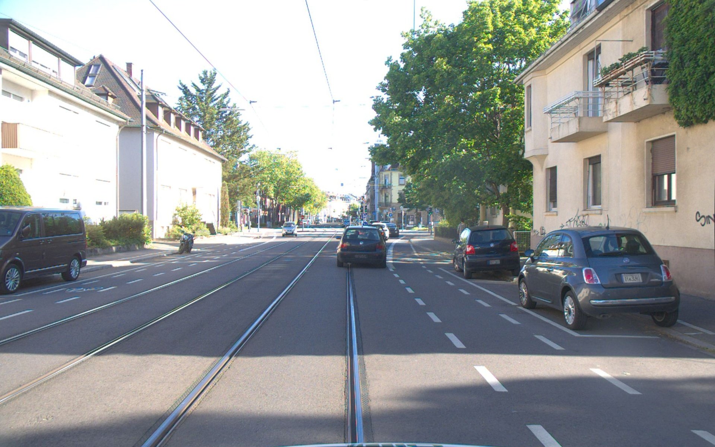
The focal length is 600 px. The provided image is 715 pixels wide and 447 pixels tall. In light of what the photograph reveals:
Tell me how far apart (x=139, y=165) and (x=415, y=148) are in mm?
22746

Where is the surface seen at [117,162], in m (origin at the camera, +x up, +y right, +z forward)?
(3.11, -14.03, 34.38)

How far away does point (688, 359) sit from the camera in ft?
23.5

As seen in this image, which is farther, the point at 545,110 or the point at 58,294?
the point at 545,110

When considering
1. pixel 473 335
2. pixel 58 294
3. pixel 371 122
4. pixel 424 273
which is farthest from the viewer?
pixel 371 122

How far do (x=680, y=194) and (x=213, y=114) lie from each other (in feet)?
194

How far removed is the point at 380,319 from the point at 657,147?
29.2 feet

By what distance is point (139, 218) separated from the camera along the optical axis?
1308 inches

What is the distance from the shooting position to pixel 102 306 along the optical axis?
1127 cm

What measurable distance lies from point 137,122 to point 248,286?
30.9m

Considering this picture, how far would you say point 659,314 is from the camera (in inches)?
372

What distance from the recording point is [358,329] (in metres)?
8.71

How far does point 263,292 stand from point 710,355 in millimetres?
8671

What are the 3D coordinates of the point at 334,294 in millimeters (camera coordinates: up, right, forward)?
(-1509, -621, 12843)

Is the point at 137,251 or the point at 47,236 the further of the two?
the point at 137,251

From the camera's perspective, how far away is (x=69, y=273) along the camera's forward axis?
1671 centimetres

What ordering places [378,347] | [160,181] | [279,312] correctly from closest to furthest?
1. [378,347]
2. [279,312]
3. [160,181]

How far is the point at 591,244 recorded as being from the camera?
920 cm

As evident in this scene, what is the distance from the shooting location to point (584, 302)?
29.2 ft

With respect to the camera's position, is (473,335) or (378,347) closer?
(378,347)

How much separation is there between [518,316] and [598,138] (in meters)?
9.11

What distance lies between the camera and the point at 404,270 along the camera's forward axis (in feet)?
63.7

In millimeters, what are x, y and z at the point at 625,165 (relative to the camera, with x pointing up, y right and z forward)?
(1366, 6876, 15788)
